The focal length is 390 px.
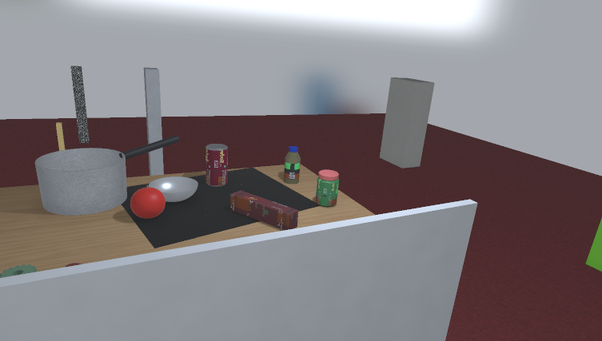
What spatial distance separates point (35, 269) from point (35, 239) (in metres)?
0.159

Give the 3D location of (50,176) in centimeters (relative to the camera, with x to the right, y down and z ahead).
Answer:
(-58.7, 1.5, 92.9)

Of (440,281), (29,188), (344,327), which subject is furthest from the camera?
(29,188)

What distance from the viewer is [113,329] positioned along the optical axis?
520mm

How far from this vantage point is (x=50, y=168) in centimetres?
104.2

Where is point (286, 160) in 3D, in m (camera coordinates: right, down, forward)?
(-0.046, -0.031, 1.256)

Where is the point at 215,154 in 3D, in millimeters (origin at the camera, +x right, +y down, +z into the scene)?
(-255, -48, 1166)

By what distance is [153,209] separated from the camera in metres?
0.943

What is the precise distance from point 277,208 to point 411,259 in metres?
0.362

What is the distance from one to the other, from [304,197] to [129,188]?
510 mm

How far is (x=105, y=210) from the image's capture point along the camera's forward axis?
0.998 meters

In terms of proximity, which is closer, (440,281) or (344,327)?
(344,327)

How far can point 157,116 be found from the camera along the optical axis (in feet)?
8.085

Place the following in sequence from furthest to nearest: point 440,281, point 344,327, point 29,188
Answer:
point 29,188, point 440,281, point 344,327

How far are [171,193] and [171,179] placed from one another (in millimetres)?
125

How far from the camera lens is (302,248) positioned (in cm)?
62.0

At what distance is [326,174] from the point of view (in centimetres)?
109.2

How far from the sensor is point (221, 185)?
120.7 centimetres

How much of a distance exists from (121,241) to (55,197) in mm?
232

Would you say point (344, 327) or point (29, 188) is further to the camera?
point (29, 188)

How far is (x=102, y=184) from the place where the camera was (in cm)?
97.3

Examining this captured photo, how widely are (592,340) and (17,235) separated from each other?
2.121m
